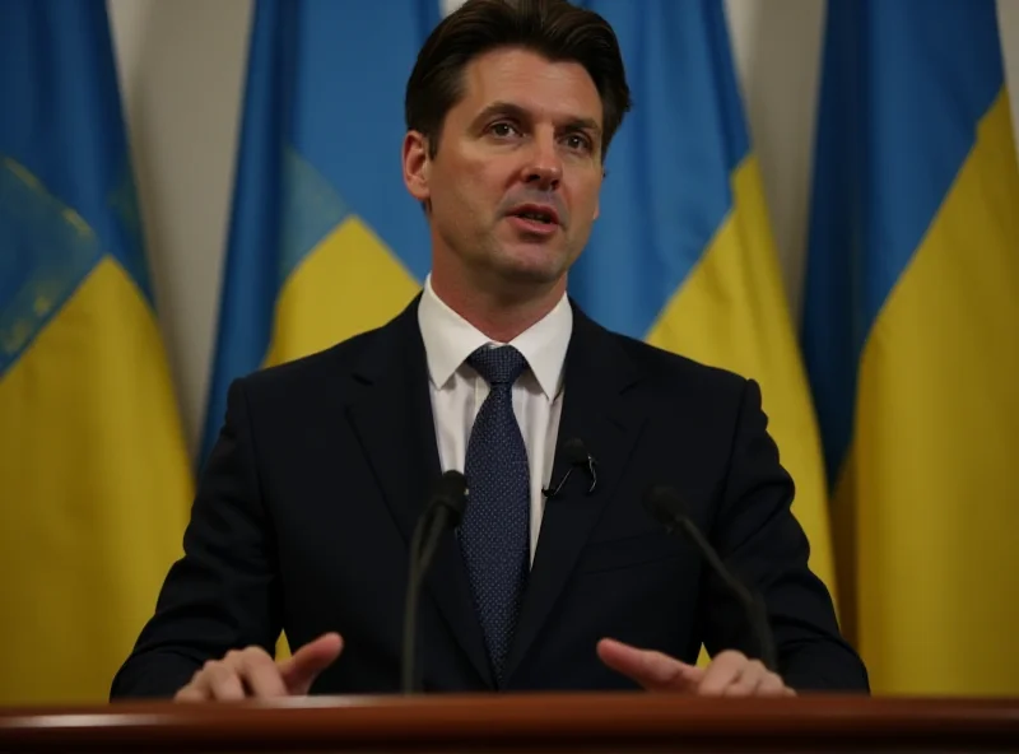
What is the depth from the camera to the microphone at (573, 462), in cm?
318.7
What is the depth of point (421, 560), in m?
3.04
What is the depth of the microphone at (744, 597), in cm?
302.8
